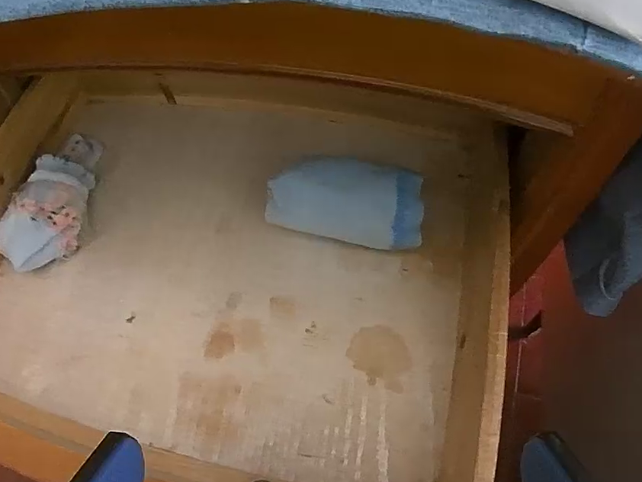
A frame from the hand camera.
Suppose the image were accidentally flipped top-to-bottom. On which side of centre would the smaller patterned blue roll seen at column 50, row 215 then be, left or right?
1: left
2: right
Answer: 1
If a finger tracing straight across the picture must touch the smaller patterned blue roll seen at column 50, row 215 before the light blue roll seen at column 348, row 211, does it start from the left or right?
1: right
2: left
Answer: 2
